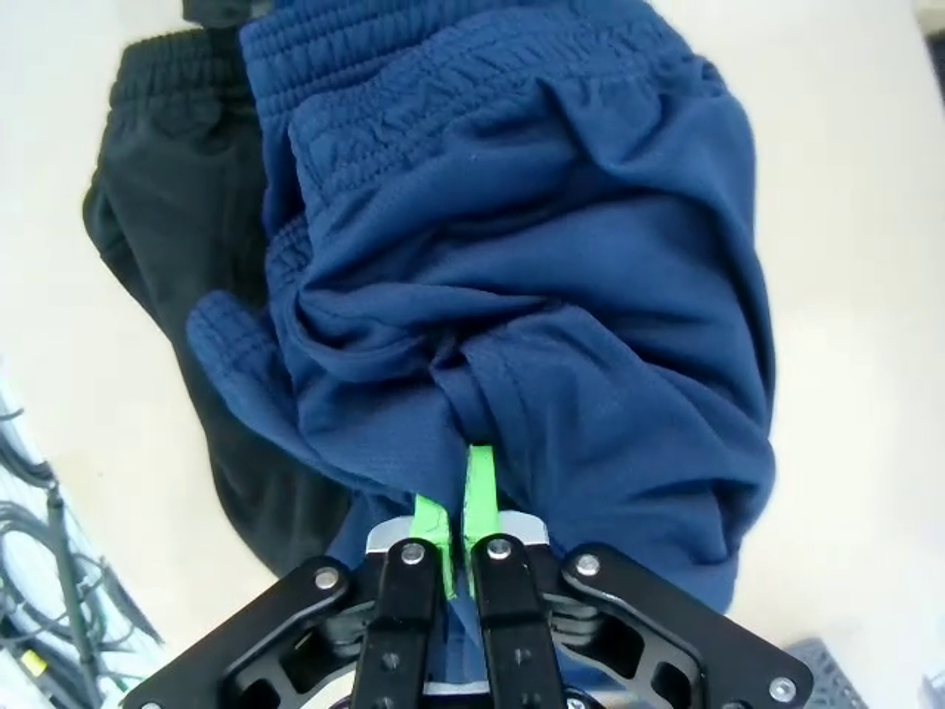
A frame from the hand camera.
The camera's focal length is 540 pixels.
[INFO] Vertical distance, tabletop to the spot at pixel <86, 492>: 0.0 cm
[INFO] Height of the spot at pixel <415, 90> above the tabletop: 8.1 cm
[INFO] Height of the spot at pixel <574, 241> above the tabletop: 9.3 cm
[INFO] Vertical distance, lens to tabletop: 23.3 cm
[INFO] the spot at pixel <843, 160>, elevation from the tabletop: 0.0 cm
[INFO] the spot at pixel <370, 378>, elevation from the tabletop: 10.3 cm
